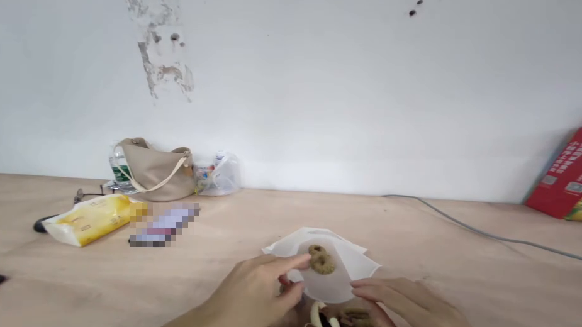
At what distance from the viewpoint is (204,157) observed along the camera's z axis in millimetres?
615

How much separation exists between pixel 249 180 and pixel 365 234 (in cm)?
39.0

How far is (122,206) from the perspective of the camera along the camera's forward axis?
1.415ft

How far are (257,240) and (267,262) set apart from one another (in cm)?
20.8

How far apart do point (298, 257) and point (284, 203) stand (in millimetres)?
328

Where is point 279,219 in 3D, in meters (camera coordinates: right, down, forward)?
(-0.030, 0.182, 0.469)

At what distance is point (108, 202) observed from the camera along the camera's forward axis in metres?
0.414

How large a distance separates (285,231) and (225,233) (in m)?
0.132

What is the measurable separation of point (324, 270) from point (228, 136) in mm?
516

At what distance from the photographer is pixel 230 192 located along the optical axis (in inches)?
23.29

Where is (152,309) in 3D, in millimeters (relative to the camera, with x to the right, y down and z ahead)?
(-186, 261, 240)

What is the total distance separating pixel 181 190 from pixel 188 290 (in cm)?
37.3

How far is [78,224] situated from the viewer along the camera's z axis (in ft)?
1.139

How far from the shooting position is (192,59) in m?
0.532

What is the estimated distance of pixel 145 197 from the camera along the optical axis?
0.546 meters

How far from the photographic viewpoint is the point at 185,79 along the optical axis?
55.2cm

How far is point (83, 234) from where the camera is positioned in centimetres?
34.7

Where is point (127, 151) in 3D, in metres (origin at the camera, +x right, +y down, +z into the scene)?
(-0.439, -0.043, 0.495)
